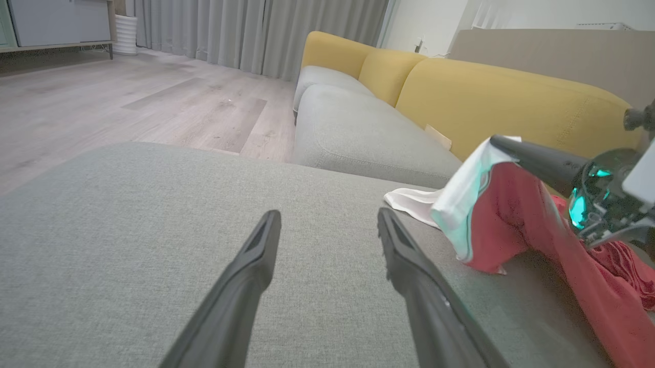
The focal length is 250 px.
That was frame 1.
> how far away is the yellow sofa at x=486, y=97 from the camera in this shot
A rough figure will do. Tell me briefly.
Depth: 89 centimetres.
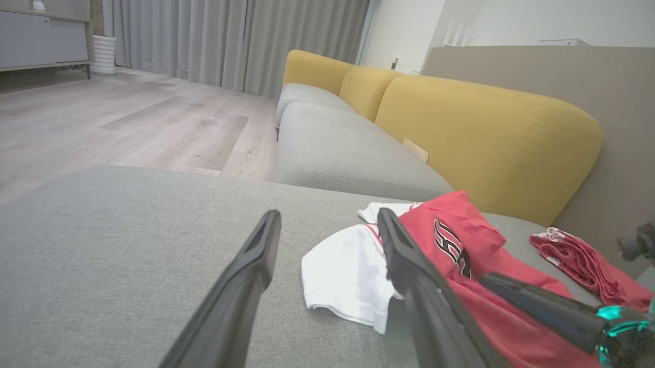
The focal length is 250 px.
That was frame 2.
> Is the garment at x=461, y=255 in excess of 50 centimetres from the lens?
no
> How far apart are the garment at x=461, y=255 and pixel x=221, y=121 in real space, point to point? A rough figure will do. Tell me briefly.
approx 210 centimetres
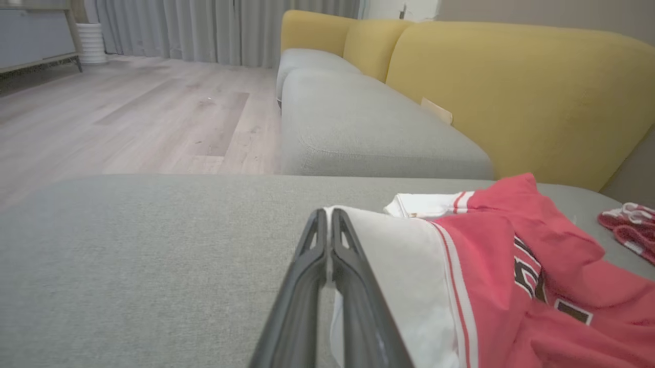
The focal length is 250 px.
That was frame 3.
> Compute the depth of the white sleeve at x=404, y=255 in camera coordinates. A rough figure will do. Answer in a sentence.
That's 13 centimetres.
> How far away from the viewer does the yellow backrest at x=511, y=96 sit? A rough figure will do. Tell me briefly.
Estimated at 68 centimetres.
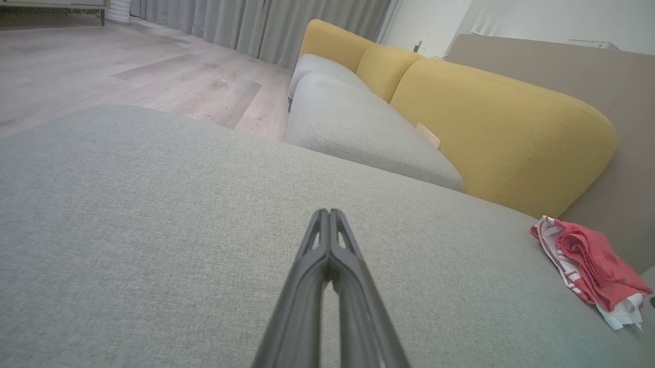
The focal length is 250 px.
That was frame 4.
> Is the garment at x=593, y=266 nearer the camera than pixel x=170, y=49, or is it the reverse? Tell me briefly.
The garment at x=593, y=266, it seems.
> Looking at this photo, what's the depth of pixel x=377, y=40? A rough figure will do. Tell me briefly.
333 centimetres from the camera.
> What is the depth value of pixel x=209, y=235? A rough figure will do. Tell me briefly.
Looks like 22 centimetres.
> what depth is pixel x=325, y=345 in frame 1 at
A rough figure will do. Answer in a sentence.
I'd estimate 19 centimetres.
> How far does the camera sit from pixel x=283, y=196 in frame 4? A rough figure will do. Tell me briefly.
Estimated at 30 centimetres.
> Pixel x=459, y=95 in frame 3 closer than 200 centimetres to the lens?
yes
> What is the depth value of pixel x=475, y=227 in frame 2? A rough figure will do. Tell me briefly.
30 centimetres.
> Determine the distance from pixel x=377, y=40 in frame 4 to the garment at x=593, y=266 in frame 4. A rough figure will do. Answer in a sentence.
It's about 370 centimetres.
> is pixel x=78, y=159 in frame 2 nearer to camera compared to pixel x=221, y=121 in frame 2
yes
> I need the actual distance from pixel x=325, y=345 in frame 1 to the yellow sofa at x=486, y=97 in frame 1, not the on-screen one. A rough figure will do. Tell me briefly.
Around 102 centimetres.
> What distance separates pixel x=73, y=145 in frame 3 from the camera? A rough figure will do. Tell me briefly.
Close to 108 centimetres.
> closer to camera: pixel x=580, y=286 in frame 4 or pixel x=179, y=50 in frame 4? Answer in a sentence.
That would be pixel x=580, y=286 in frame 4.
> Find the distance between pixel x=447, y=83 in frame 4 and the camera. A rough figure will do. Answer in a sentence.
It's roughly 113 centimetres from the lens.
